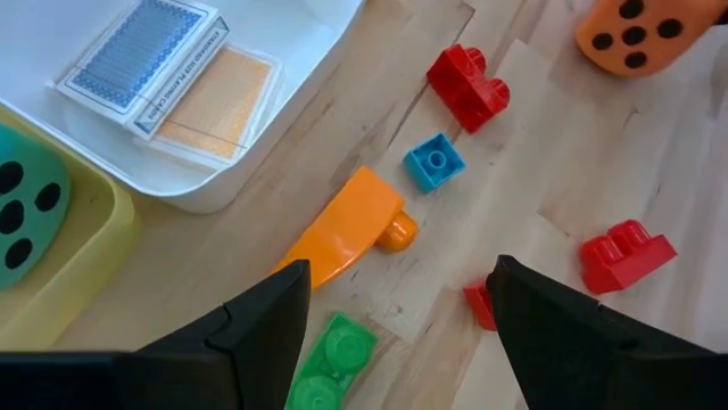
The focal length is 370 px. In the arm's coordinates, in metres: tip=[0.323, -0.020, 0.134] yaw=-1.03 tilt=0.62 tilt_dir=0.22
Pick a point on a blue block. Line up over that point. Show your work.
Blue block: at (433, 161)
Spot straight below the gripper: (335, 286)
Error right in the image ≈ 0.069 m
Error up in the image ≈ 0.092 m
Image right, in the arm's axes = (cos(yaw), sin(yaw)) = (cos(-1.03), sin(-1.03)) = (0.515, -0.857)
Image up, in the arm's axes = (-sin(yaw), cos(yaw)) = (0.857, 0.515)
Move = error right · image right + error up · image up = 0.069 · (0.515, -0.857) + 0.092 · (0.857, 0.515) = (0.114, -0.012) m
New position = tip + move = (0.323, -0.020) + (0.114, -0.012) = (0.437, -0.032) m
Length of the move = √(0.114² + (-0.012)²) = 0.115 m
Lined up before moving (within 0.02 m)? 0.115 ≥ 0.02, so no
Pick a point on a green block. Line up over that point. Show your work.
Green block: at (339, 358)
Spot straight below the gripper: (335, 286)
Error right in the image ≈ -0.002 m
Error up in the image ≈ -0.041 m
Image right, in the arm's axes = (cos(yaw), sin(yaw)) = (cos(-1.03), sin(-1.03)) = (0.515, -0.857)
Image up, in the arm's axes = (-sin(yaw), cos(yaw)) = (0.857, 0.515)
Move = error right · image right + error up · image up = -0.002 · (0.515, -0.857) + (-0.041) · (0.857, 0.515) = (-0.036, -0.019) m
New position = tip + move = (0.323, -0.020) + (-0.036, -0.019) = (0.287, -0.039) m
Length of the move = √((-0.036)² + (-0.019)²) = 0.041 m
Lined up before moving (within 0.02 m)? 0.041 ≥ 0.02, so no
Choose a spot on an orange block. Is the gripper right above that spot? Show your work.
Orange block: at (362, 220)
Spot straight below the gripper: (335, 286)
Error right in the image ≈ 0.012 m
Error up in the image ≈ 0.041 m
Image right, in the arm's axes = (cos(yaw), sin(yaw)) = (cos(-1.03), sin(-1.03)) = (0.515, -0.857)
Image up, in the arm's axes = (-sin(yaw), cos(yaw)) = (0.857, 0.515)
Move = error right · image right + error up · image up = 0.012 · (0.515, -0.857) + 0.041 · (0.857, 0.515) = (0.041, 0.011) m
New position = tip + move = (0.323, -0.020) + (0.041, 0.011) = (0.364, -0.009) m
Length of the move = √(0.041² + 0.011²) = 0.042 m
Lined up (within 0.02 m)? 0.042 ≥ 0.02, so no
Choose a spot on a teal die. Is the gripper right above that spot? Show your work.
Teal die: at (34, 172)
Spot straight below the gripper: (335, 286)
Error right in the image ≈ -0.162 m
Error up in the image ≈ 0.054 m
Image right, in the arm's axes = (cos(yaw), sin(yaw)) = (cos(-1.03), sin(-1.03)) = (0.515, -0.857)
Image up, in the arm's axes = (-sin(yaw), cos(yaw)) = (0.857, 0.515)
Move = error right · image right + error up · image up = -0.162 · (0.515, -0.857) + 0.054 · (0.857, 0.515) = (-0.037, 0.167) m
New position = tip + move = (0.323, -0.020) + (-0.037, 0.167) = (0.286, 0.147) m
Length of the move = √((-0.037)² + 0.167²) = 0.171 m
Lined up (within 0.02 m)? 0.171 ≥ 0.02, so no
